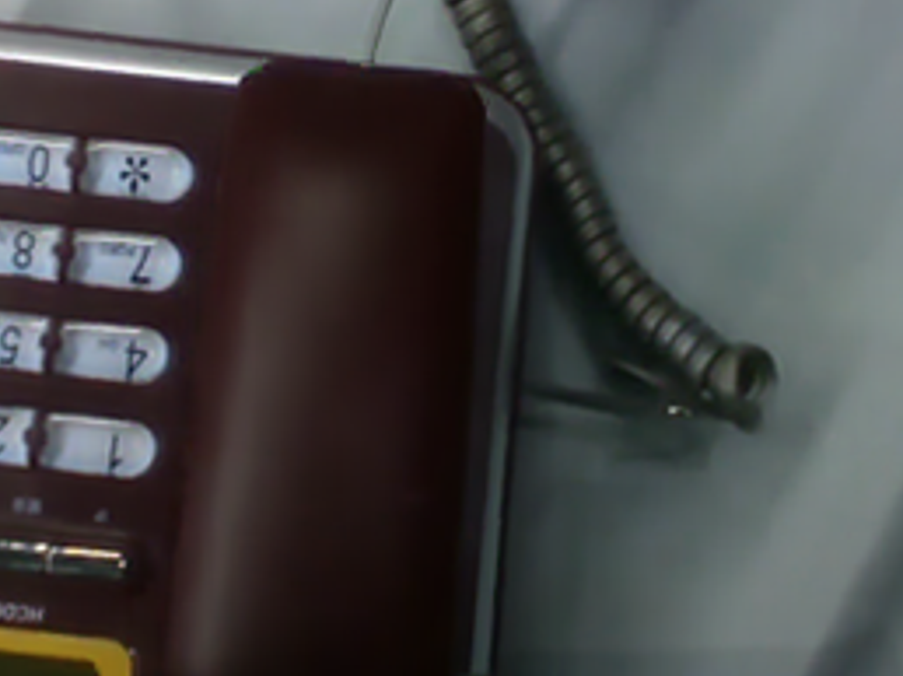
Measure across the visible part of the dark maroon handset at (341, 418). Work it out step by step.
Actual size: about 5.0 cm
Edge pixels: (194, 404), (469, 432)
Size in pixels = sqrt((469 - 194)^2 + (432 - 404)^2) = 276 px
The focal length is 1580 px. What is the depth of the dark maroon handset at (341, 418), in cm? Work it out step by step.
Distance from the camera = focal length * actual size / size in pixels = 1580 * 5.0 / 276 = 28.6 cm
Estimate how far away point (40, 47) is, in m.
0.316
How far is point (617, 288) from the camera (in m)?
0.324
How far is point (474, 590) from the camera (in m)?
0.296
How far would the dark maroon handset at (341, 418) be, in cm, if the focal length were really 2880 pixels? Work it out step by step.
Distance from the camera = focal length * actual size / size in pixels = 2880 * 5.0 / 276 = 52.2 cm
